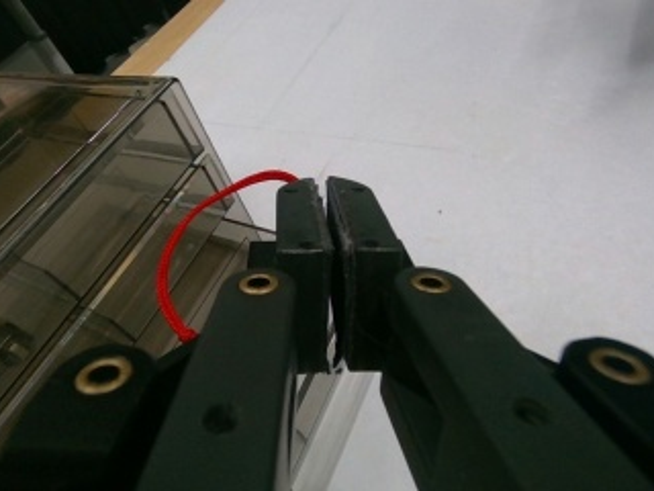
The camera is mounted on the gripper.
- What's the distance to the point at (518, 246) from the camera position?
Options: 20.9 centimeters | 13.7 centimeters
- 20.9 centimeters
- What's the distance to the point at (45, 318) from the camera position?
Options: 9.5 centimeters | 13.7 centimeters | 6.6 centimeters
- 13.7 centimeters
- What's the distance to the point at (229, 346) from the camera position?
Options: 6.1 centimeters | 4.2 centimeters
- 6.1 centimeters
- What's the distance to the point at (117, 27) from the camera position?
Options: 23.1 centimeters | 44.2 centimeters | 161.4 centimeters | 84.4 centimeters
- 161.4 centimeters
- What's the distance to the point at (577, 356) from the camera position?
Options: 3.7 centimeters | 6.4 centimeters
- 6.4 centimeters
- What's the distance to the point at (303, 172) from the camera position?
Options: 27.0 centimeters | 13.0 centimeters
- 27.0 centimeters
